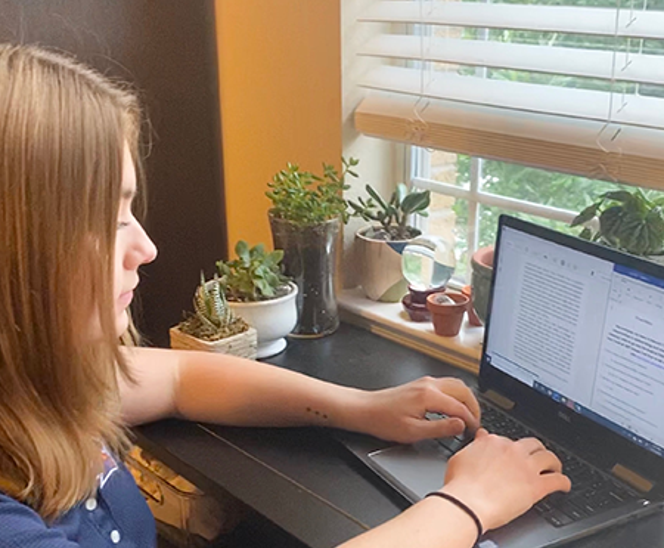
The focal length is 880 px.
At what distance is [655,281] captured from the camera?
96 centimetres

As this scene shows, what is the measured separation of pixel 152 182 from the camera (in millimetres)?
1921

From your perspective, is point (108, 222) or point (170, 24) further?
point (170, 24)

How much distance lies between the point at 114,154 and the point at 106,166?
0.05ft

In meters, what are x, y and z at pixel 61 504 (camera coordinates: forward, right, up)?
(0.83, -0.26, -0.22)

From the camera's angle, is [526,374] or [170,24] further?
[170,24]

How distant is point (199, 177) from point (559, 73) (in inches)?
35.2

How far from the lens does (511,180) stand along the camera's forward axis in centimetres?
159

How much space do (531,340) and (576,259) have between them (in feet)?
0.47

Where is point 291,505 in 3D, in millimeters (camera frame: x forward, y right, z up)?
(1053, -49, -281)

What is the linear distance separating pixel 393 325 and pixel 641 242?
0.53 m

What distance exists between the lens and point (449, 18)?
1509 mm

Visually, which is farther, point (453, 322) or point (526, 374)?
point (453, 322)

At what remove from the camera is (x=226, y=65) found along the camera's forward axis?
1.91 m

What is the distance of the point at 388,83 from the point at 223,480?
0.84 m

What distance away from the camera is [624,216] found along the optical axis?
118cm

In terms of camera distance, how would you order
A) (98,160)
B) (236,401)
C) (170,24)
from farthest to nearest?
(170,24)
(236,401)
(98,160)

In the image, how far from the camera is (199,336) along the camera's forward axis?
1423 mm

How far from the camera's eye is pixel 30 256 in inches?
30.6

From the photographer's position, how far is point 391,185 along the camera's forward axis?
5.92 feet

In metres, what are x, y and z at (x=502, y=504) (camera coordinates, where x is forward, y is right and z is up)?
(0.94, 0.19, -0.25)

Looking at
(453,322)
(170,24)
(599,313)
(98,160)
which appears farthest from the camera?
(170,24)

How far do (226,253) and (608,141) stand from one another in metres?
0.98
